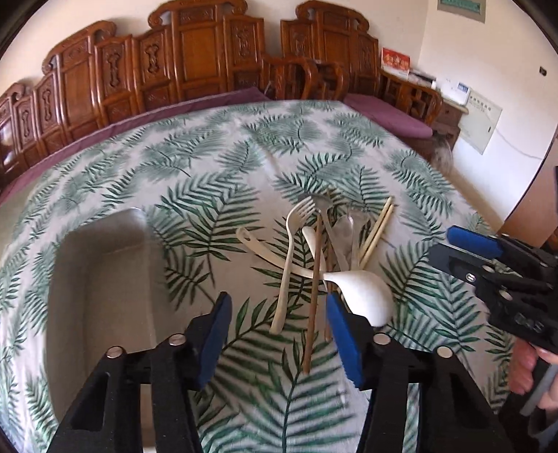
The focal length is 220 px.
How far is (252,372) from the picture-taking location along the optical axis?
0.487 feet

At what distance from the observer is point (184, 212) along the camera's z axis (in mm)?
259

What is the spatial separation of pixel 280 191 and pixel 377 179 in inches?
6.53

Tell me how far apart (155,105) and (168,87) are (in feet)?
0.38

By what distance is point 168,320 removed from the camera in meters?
0.16

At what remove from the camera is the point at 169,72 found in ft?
2.77

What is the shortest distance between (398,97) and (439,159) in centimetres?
59.1

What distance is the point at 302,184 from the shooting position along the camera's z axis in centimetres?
31.0

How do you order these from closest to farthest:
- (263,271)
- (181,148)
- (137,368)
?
(137,368), (263,271), (181,148)

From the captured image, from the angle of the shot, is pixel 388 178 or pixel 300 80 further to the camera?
pixel 300 80

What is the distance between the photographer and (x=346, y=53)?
1.06 m

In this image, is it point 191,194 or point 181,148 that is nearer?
point 191,194

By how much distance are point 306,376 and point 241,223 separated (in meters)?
0.17

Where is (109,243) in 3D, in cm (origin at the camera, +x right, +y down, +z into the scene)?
(-19.0, 1.6, 19.8)

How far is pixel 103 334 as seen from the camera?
14.8 cm

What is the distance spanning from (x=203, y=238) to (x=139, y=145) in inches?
13.02

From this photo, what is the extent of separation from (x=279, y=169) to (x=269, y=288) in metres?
0.20

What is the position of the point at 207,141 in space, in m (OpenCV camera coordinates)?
(-0.137, -0.165, 0.393)

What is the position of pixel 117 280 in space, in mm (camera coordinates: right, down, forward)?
(-173, 54, 188)

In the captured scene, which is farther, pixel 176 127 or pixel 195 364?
pixel 176 127

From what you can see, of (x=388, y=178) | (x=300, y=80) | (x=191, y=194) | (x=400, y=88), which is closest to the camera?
(x=191, y=194)

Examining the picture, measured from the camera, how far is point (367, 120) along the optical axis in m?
0.54

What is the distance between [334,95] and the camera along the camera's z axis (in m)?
0.71
